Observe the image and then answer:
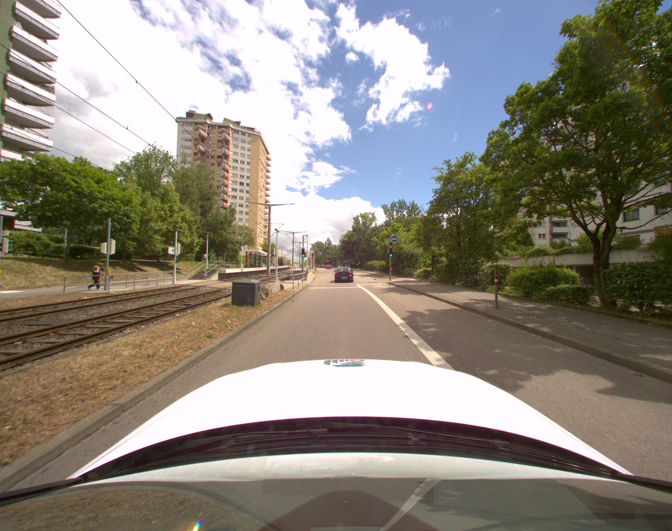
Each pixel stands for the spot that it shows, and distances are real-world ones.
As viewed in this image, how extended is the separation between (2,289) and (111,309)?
13.0 meters

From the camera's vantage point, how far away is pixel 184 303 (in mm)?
10472

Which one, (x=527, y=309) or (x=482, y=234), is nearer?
(x=527, y=309)

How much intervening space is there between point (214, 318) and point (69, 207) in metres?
23.3

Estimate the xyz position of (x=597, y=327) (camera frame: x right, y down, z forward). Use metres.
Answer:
(5.47, 1.33, 5.35)

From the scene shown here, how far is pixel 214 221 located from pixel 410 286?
5329 cm

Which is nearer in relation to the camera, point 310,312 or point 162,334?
point 162,334

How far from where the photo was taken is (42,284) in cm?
1666

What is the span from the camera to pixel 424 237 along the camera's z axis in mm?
17982

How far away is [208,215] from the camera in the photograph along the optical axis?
187 ft

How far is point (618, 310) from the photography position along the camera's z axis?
6.80 meters

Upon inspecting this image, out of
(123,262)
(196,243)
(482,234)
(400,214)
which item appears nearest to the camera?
(482,234)

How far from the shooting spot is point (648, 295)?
619cm

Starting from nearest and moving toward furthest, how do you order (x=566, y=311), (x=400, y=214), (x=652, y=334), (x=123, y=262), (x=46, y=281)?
(x=652, y=334), (x=566, y=311), (x=46, y=281), (x=123, y=262), (x=400, y=214)

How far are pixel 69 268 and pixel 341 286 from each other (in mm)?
22366

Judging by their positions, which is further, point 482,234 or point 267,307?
point 482,234

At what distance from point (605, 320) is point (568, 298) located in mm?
2922

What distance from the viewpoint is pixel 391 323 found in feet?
21.4

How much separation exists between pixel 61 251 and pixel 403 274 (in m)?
35.9

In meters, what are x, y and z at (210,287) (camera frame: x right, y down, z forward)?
(-8.61, 1.52, 16.56)

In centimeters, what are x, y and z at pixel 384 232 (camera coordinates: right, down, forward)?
(623, -443, 3606)

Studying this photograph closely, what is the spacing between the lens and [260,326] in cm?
641

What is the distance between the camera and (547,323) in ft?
19.1
